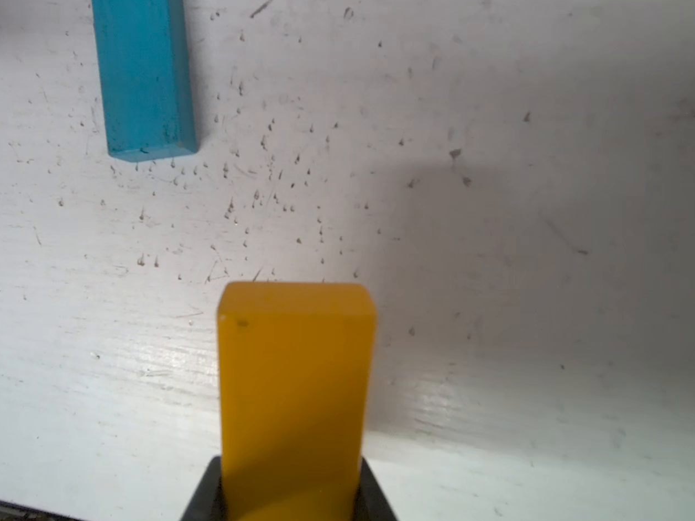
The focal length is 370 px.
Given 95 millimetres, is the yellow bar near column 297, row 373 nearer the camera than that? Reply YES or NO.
YES

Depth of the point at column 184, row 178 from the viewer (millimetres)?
Around 139 millimetres.

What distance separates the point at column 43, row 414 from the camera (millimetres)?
The camera is 146 millimetres from the point at column 43, row 414.

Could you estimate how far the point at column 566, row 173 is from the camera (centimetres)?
It's roughly 14.1 centimetres from the lens.

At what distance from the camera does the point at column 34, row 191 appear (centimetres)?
It's 13.9 centimetres away.

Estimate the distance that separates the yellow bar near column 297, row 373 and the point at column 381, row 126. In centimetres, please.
Best guess: 9.7 centimetres.

